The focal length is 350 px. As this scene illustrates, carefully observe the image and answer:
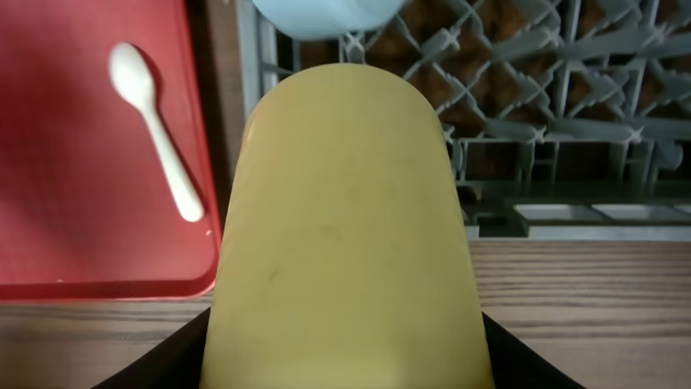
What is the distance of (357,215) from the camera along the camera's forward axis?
0.070m

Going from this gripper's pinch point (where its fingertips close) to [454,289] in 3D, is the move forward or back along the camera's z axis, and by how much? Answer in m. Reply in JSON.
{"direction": "back", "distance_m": 0.025}

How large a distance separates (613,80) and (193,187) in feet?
1.150

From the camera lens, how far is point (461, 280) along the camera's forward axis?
73mm

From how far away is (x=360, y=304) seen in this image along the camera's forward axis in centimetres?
6.1

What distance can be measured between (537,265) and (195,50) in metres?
0.357

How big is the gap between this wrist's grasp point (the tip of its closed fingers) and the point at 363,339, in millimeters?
38

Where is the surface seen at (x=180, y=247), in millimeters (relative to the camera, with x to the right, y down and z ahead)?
(-155, 52, 335)

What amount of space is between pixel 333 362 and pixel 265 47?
18.5 centimetres

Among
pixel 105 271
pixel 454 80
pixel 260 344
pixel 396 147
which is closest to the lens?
pixel 260 344

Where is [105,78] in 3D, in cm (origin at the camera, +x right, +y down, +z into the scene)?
(-20.2, -9.8, 29.6)

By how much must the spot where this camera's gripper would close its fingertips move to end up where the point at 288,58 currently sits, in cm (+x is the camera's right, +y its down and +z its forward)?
(-4.0, -13.7, 17.1)

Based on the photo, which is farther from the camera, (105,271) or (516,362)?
(105,271)

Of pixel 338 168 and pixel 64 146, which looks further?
pixel 64 146

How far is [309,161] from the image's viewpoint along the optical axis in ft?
0.254

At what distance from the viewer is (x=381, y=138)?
0.082 metres

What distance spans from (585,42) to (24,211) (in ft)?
1.661

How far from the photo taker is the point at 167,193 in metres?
0.320

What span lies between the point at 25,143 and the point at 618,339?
0.591m

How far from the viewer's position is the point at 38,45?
292mm

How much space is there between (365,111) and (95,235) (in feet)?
1.165

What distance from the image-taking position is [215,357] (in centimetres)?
6.6

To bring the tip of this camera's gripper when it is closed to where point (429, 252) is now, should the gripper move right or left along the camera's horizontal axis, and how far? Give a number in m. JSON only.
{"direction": "right", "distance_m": 0.018}

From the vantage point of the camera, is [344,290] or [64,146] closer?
[344,290]

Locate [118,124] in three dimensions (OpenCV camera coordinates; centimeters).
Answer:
(-19.7, -6.1, 30.6)

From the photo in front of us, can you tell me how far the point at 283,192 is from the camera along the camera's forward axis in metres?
0.075

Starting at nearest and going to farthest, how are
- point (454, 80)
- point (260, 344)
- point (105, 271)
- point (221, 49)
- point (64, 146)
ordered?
1. point (260, 344)
2. point (454, 80)
3. point (221, 49)
4. point (64, 146)
5. point (105, 271)
